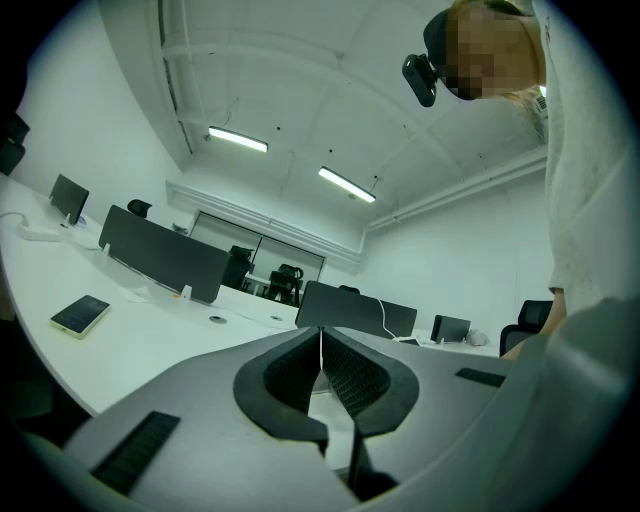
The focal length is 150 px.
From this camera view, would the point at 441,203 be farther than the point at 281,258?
No

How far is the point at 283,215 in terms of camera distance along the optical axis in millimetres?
3593

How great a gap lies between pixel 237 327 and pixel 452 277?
271.0 cm

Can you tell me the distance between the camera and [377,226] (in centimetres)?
361.1

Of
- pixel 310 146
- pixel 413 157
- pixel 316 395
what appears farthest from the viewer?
pixel 310 146

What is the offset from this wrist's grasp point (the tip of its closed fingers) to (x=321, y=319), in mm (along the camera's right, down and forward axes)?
(1, 251, 569)

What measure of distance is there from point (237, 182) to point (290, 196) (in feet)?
4.495

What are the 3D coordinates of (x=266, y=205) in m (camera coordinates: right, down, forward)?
(-1.289, -1.208, 3.464)

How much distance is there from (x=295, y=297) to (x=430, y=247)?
8.468ft

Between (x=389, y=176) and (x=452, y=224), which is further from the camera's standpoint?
(x=389, y=176)

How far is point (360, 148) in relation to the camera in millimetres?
2306

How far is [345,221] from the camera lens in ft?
13.580

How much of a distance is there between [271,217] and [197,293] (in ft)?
8.761

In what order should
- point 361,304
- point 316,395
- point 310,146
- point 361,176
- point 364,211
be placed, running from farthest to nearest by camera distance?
point 364,211 → point 361,176 → point 310,146 → point 361,304 → point 316,395

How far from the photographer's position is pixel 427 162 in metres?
2.030

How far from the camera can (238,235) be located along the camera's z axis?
11.341ft

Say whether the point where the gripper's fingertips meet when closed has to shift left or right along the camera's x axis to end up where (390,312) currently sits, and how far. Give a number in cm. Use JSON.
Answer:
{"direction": "right", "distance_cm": 40.7}

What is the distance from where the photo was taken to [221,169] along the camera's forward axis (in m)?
3.079

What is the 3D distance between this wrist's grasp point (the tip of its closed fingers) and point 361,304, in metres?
0.703

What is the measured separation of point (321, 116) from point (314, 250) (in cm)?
287.0

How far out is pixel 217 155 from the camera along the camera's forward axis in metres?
3.028

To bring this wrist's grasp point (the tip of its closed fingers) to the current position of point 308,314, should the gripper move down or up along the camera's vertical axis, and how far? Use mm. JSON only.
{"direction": "down", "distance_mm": 219}

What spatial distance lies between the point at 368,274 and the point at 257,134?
4.055 m

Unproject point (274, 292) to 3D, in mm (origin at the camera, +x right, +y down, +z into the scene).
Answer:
(-858, 715, 2767)

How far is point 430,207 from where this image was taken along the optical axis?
2.325 meters

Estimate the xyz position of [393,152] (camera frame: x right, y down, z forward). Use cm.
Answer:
(121.2, -168.7, 205.5)

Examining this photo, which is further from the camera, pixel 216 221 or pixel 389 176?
pixel 216 221
